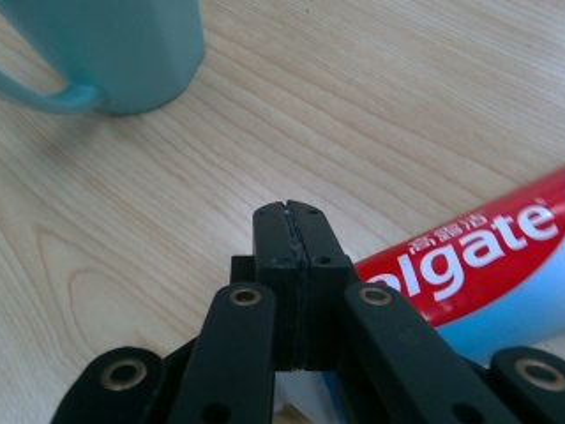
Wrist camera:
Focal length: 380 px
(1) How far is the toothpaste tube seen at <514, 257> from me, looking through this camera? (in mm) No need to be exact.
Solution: 106
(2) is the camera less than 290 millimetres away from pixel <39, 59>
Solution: yes
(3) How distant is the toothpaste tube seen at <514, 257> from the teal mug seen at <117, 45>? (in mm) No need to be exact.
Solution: 152
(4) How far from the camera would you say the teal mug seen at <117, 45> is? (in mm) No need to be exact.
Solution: 145
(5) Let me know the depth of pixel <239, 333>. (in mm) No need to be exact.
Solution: 61
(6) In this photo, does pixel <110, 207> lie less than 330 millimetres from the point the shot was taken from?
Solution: yes
